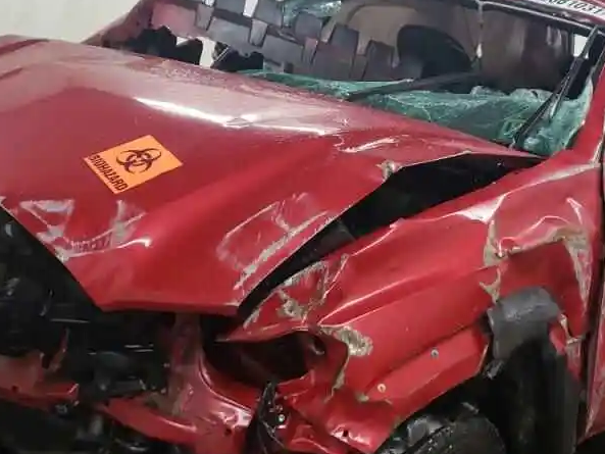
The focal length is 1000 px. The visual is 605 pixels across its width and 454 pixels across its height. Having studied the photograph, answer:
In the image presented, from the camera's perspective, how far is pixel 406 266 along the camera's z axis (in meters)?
2.05

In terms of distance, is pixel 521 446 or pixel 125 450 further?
pixel 521 446

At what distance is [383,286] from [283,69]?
168 cm

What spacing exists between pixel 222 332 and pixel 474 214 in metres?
0.64

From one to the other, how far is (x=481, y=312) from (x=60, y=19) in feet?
11.4

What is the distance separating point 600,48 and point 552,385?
100 cm

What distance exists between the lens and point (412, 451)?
211 centimetres

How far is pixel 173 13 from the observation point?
11.4 feet

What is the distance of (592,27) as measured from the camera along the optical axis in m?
2.95

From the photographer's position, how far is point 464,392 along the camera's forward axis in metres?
2.34

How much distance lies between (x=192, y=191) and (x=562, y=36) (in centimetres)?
161

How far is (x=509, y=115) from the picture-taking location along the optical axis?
2886 millimetres

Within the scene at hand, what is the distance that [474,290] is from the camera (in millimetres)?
2173

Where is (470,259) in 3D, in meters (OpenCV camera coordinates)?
(0.37, 0.07, 2.17)

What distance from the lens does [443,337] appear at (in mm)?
2110

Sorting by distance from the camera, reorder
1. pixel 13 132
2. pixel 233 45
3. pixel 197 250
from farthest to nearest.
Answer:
pixel 233 45
pixel 13 132
pixel 197 250

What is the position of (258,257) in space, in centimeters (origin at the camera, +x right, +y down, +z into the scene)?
(-8, 6, 191)

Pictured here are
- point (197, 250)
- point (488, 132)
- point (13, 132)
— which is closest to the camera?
point (197, 250)

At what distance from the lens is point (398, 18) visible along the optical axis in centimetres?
359

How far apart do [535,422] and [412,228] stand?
0.75 meters

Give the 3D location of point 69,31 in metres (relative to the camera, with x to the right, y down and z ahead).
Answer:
(-1.12, -0.94, 5.09)

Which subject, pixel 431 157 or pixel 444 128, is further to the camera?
pixel 444 128
